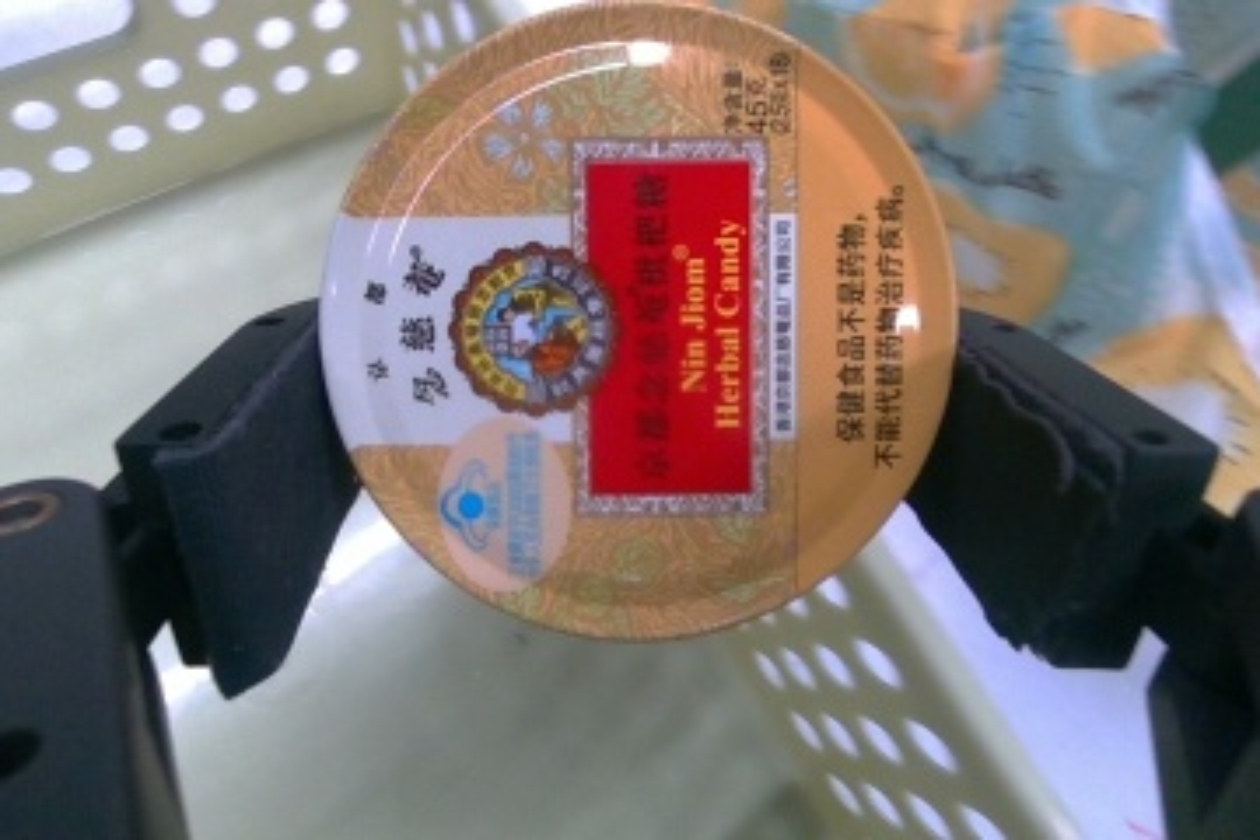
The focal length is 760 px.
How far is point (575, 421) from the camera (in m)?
0.076
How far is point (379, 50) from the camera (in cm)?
21.0
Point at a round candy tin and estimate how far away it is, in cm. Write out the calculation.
Position in the image: (638, 299)
Edge pixels: (323, 320), (953, 320)
Span in the image = 953 - 323 = 630 px
Physical span: about 6.3 cm
Depth = focal length * physical span / span in the image = 760 * 6.3 / 630 = 7.6 cm
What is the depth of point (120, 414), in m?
0.194
